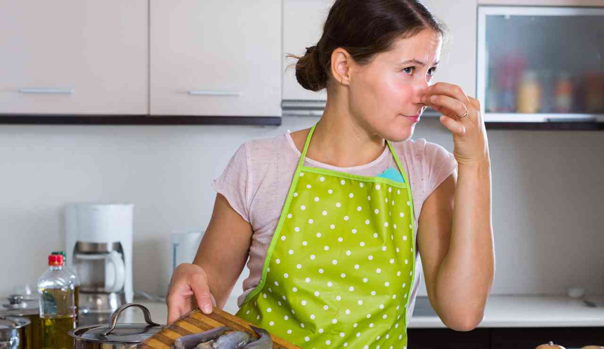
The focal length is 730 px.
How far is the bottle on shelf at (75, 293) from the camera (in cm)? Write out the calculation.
Endpoints: (52, 251), (78, 324)
Physical size: about 20.6 cm
Apparent size = sqrt((78 - 52)^2 + (324 - 251)^2) = 77 px
Distance = focal length * physical size / apparent size = 730 * 20.6 / 77 = 195.3 cm
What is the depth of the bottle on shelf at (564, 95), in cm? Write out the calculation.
Endpoints: (563, 73), (563, 113)
Physical size: about 15.1 cm
Apparent size = 113 - 73 = 40 px
Distance = focal length * physical size / apparent size = 730 * 15.1 / 40 = 275.6 cm
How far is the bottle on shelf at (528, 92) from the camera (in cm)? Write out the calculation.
Endpoints: (529, 70), (528, 113)
Physical size: about 16.2 cm
Apparent size = sqrt((529 - 528)^2 + (113 - 70)^2) = 43 px
Distance = focal length * physical size / apparent size = 730 * 16.2 / 43 = 275.0 cm
